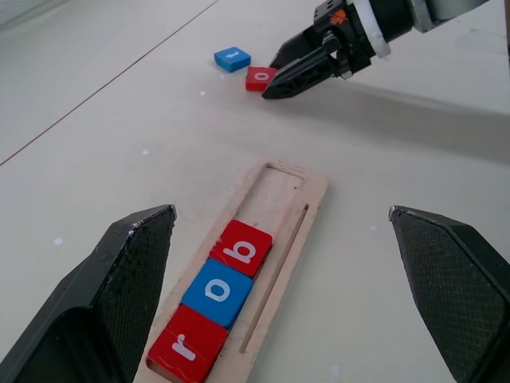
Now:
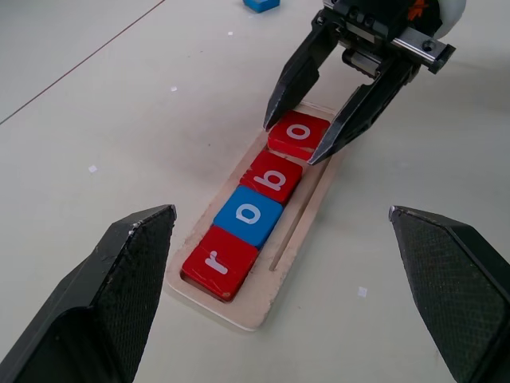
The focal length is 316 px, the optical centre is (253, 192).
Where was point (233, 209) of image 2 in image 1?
[202, 285]
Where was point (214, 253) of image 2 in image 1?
[182, 336]
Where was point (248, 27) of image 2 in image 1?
[219, 87]
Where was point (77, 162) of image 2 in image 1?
[41, 235]
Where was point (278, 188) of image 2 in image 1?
[248, 261]
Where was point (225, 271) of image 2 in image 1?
[192, 357]
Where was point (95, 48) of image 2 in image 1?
[66, 110]
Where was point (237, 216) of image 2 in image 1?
[206, 293]
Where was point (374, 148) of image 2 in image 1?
[343, 212]
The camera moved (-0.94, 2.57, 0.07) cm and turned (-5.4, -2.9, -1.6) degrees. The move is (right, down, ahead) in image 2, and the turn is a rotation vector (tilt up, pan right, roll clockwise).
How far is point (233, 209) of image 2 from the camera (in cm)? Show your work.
Same point in image 1: (202, 285)
Lens distortion: small
Corrected for the turn = (202, 285) rotated by (5.4, 2.9, 1.6) degrees = (217, 252)
Disparity in y = 252 - 209 = 43 px
Pixels from centre = 252 - 192 = 60 px
Depth = (focal length × move down - pixels from centre × move ahead) / disparity = (316 × 2.57 - 60 × 0.07) / 43 = (812.12 - 4.2) / 43 = 807.92 / 43 = 18.8 cm
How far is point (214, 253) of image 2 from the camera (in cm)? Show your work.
Same point in image 1: (182, 336)
Lens distortion: small
Corrected for the turn = (182, 336) rotated by (5.4, 2.9, 1.6) degrees = (198, 298)
Disparity in y = 298 - 253 = 45 px
Pixels from centre = 298 - 192 = 106 px
Depth = (focal length × move down - pixels from centre × move ahead) / disparity = (316 × 2.57 - 106 × 0.07) / 45 = (812.12 - 7.42) / 45 = 804.7 / 45 = 17.9 cm
